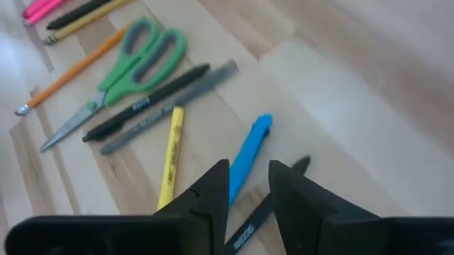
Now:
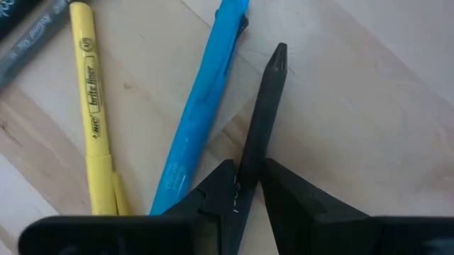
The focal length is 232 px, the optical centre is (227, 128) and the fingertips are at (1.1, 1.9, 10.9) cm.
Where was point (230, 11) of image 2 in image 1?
[261, 125]
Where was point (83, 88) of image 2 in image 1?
[169, 153]
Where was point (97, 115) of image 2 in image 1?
[172, 171]
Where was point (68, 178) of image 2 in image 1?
[142, 208]
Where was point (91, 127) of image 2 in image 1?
[168, 177]
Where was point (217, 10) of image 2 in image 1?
[253, 123]
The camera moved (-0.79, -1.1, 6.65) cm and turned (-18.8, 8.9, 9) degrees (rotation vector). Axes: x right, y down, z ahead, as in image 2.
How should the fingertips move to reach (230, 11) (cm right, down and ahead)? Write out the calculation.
Match in image 1: (261, 125)
Lens distortion: small
Corrected for the turn = (261, 125) rotated by (18.8, -8.9, -9) degrees = (218, 43)
Parallax in y = 43 - 11 = 32 px
Pixels from centre = 43 - 128 = -85 px
Depth = (focal length * move down - pixels from centre * move ahead) / parallax = (232 * (-1.1) - (-85) * 6.65) / 32 = (-255.2 - (-565.25)) / 32 = 310.05 / 32 = 9.7 cm
Right of the camera = (x - centre x) * depth / focal length = (230 - 227) * 9.7 / 232 = 0.1 cm
Down from the camera = (y - centre y) * depth / focal length = (11 - 128) * 9.7 / 232 = -4.9 cm
Offset = (right, down, depth) - fingertips = (0.1, -4.9, 9.7) - (1.1, 1.9, 10.9) = (-1.0, -6.8, -1.2) cm
Between the fingers? no
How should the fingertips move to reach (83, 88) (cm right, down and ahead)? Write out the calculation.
Match in image 1: (169, 153)
Lens distortion: small
Corrected for the turn = (169, 153) rotated by (18.8, -8.9, -9) degrees = (126, 88)
Parallax in x = 126 - 83 = 43 px
Pixels from centre = 126 - 227 = -101 px
Depth = (focal length * move right - pixels from centre * move ahead) / parallax = (232 * (-0.79) - (-101) * 6.65) / 43 = (-183.28 - (-671.65)) / 43 = 488.37 / 43 = 11.4 cm
Right of the camera = (x - centre x) * depth / focal length = (83 - 227) * 11.4 / 232 = -7.1 cm
Down from the camera = (y - centre y) * depth / focal length = (88 - 128) * 11.4 / 232 = -2.0 cm
Offset = (right, down, depth) - fingertips = (-7.1, -2.0, 11.4) - (1.1, 1.9, 10.9) = (-8.2, -3.9, 0.5) cm
Between the fingers? no
